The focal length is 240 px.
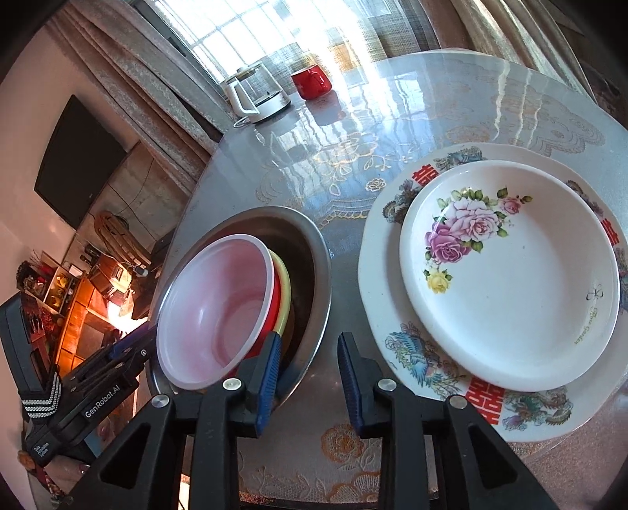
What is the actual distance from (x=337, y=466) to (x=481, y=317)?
0.395 ft

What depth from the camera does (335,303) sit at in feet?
0.576

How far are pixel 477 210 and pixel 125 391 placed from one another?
0.878 ft

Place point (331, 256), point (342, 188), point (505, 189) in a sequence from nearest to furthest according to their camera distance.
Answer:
point (505, 189) < point (331, 256) < point (342, 188)

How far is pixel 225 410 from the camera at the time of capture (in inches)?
2.46

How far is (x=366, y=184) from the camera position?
0.752 feet

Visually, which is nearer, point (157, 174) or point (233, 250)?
point (233, 250)

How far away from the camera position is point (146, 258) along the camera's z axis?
149.5 centimetres

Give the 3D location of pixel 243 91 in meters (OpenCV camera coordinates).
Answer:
(-0.170, -0.471, 0.476)

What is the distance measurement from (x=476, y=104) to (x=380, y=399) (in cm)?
40.1

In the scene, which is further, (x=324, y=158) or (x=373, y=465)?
(x=324, y=158)

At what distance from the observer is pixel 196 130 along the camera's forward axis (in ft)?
2.689

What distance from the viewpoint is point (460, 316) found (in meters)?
0.111

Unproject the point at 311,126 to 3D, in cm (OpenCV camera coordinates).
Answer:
(0.5, -27.5, 38.9)

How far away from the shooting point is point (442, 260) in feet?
0.432

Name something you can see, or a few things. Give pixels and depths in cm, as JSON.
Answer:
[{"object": "rose-patterned plate", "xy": [510, 274], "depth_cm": 10.7}, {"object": "larger decorated plate", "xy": [415, 365], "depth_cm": 9.4}]

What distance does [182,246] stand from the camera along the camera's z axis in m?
0.361

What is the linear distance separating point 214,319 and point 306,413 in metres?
0.098
